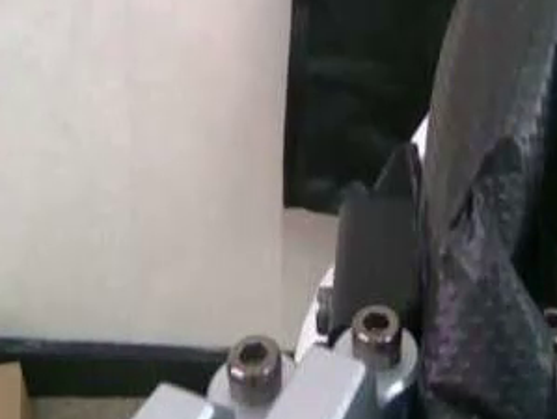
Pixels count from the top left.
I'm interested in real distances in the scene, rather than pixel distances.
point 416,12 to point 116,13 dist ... 0.203 m
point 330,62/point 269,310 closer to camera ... Point 330,62
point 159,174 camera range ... 0.485 m
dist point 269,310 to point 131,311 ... 0.118 m
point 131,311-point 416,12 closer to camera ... Point 416,12
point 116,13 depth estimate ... 0.428 m
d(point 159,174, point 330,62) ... 0.157 m
